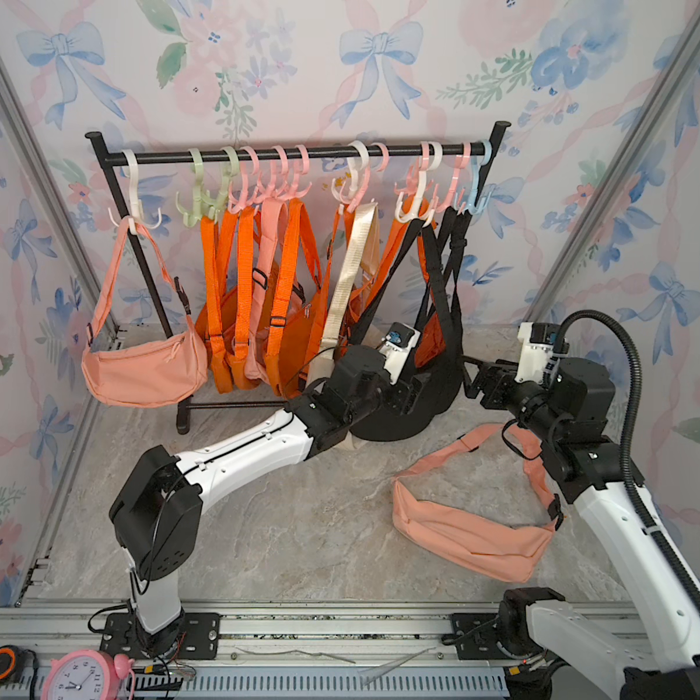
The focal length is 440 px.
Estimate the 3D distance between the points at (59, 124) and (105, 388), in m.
0.53
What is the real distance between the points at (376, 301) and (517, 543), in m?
0.52
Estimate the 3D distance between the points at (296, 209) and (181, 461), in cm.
47.8
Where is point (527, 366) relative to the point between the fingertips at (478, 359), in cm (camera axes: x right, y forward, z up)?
3.2, -10.1, -1.3
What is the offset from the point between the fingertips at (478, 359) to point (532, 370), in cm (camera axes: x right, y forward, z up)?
4.0, -10.0, -2.0
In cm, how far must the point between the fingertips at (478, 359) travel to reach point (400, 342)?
18.2
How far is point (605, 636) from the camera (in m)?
0.55
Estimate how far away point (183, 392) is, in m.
0.94
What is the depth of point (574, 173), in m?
0.93
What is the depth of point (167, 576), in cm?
50.6
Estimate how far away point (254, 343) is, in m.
0.90
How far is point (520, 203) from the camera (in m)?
0.99
